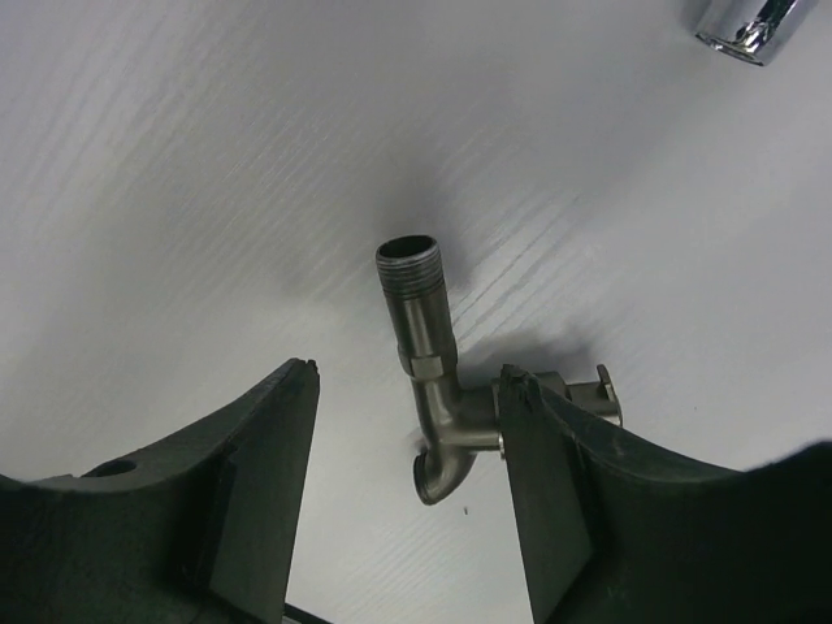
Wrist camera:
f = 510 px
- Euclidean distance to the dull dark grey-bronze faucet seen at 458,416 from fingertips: 3.7 cm
